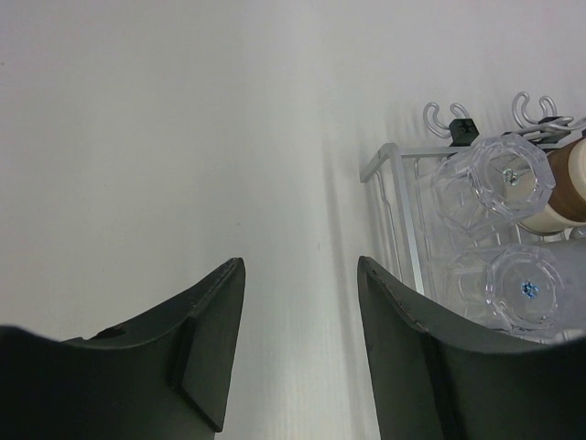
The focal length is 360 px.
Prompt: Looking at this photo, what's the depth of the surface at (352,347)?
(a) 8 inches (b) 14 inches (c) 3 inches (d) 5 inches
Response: b

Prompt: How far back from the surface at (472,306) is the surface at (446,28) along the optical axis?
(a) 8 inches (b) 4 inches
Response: a

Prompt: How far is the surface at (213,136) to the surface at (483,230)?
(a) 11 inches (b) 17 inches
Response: a

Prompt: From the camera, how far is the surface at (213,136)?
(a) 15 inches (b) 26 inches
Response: a

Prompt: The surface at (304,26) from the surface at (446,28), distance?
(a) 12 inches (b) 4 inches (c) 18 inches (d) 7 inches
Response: d

